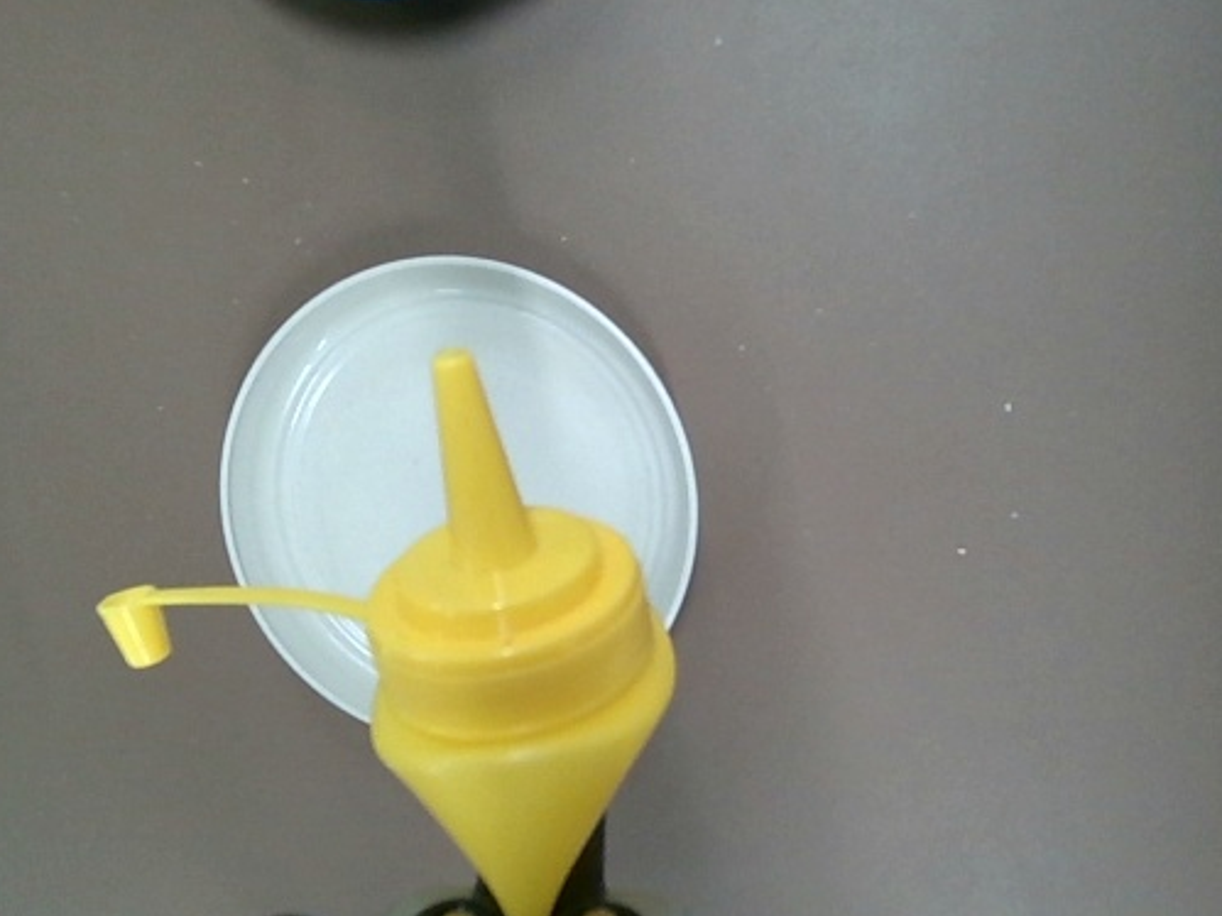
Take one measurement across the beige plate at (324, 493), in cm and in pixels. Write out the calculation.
Actual span ~ 18.6 cm
Edge pixels: (233, 413), (687, 449)
Span in pixels = sqrt((687 - 233)**2 + (449 - 413)**2) = 455 px
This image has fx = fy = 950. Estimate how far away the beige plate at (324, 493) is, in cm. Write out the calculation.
Distance from the camera = focal length * actual span / span in pixels = 950 * 18.6 / 455 = 38.8 cm
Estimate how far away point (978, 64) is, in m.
0.343
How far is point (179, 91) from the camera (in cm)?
38.7
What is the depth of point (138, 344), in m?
0.410
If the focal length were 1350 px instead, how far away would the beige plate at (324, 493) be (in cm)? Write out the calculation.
Distance from the camera = focal length * actual span / span in pixels = 1350 * 18.6 / 455 = 55.2 cm
